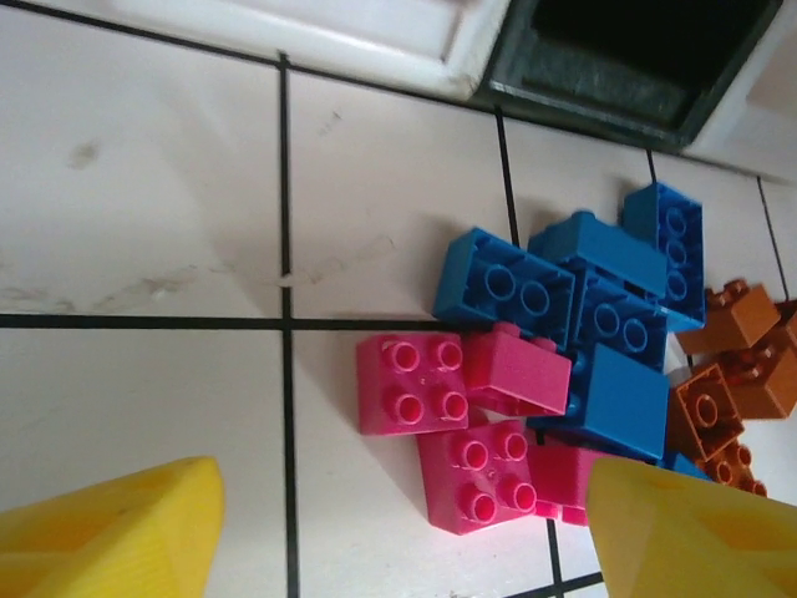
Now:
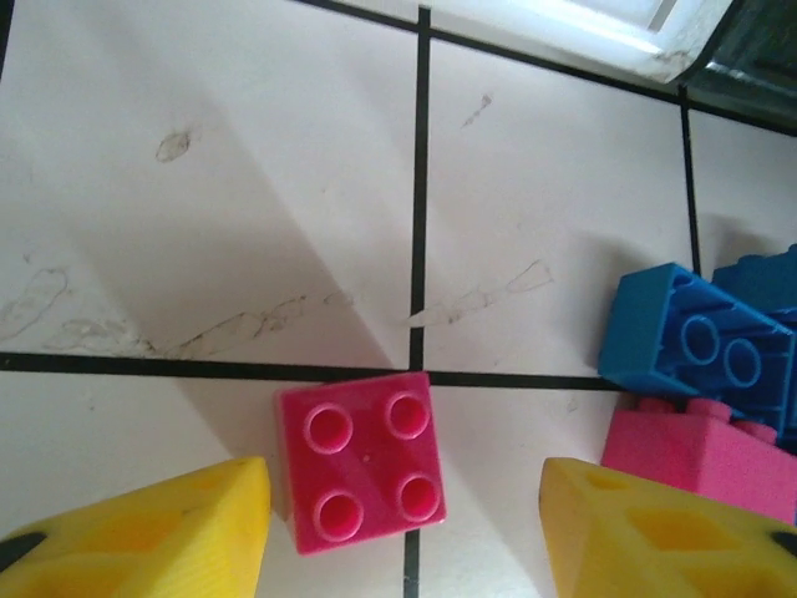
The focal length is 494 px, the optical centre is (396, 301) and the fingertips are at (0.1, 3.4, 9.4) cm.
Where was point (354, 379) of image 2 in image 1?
[235, 327]
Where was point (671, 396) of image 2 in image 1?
[481, 324]
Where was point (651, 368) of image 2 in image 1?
[460, 302]
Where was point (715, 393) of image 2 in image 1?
[516, 321]
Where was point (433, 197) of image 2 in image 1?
[296, 190]
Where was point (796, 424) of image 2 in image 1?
[576, 340]
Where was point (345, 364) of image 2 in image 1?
[229, 315]
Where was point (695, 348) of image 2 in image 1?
[496, 288]
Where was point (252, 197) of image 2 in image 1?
[147, 193]
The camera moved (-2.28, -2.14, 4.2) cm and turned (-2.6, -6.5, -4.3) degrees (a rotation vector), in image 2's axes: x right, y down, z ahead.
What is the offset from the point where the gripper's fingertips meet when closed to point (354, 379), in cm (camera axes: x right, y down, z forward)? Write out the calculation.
In image 1: (235, 327)
Lens distortion: small
With the camera's turn undone = (235, 327) rotated by (2.6, 6.5, 4.3) degrees = (294, 294)
Disparity in y = 294 - 379 = -85 px
Pixels from centre = 294 - 301 = -7 px
Depth = (focal length * move down - pixels from centre * move ahead) / disparity = (494 * (-2.14) - (-7) * 4.2) / (-85) = (-1057.16 - (-29.4)) / (-85) = -1027.76 / (-85) = 12.1 cm
Right of the camera = (x - centre x) * depth / focal length = (354 - 396) * 12.1 / 494 = -1.0 cm
Down from the camera = (y - centre y) * depth / focal length = (379 - 301) * 12.1 / 494 = 1.9 cm
From the fingertips = (right, down, depth) - fingertips = (-1.0, 1.9, 12.1) - (0.1, 3.4, 9.4) = (-1.1, -1.5, 2.7) cm
Would the fingertips close on that exact spot? no
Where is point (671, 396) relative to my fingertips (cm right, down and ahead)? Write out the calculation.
In image 1: (481, 324)
Lens distortion: small
With the camera's turn undone = (481, 324) rotated by (2.6, 6.5, 4.3) degrees = (539, 310)
Disparity in x = 539 - 671 = -132 px
Pixels from centre = 539 - 396 = 143 px
Depth = (focal length * move right - pixels from centre * move ahead) / disparity = (494 * (-2.28) - 143 * 4.2) / (-132) = (-1126.32 - 600.6) / (-132) = -1726.92 / (-132) = 13.1 cm
Right of the camera = (x - centre x) * depth / focal length = (671 - 396) * 13.1 / 494 = 7.3 cm
Down from the camera = (y - centre y) * depth / focal length = (396 - 301) * 13.1 / 494 = 2.5 cm
From the fingertips = (right, down, depth) - fingertips = (7.3, 2.5, 13.1) - (0.1, 3.4, 9.4) = (7.2, -0.9, 3.7) cm
Would the fingertips close on that exact spot? no
